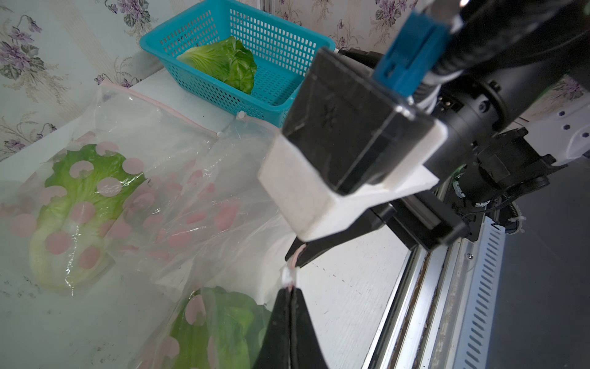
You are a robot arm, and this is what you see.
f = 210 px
depth of the spot at pixel 397,327	0.32m
the spot at pixel 372,352 range from camera	0.30m
farther from camera (the spot at pixel 206,89 vs the spot at pixel 52,322)	The spot at pixel 206,89
distant one of the spot at pixel 477,331, the spot at pixel 54,272	The spot at pixel 477,331
the spot at pixel 372,352 → the spot at pixel 206,89 length	0.53m
distance camera to the spot at pixel 453,234	0.10m
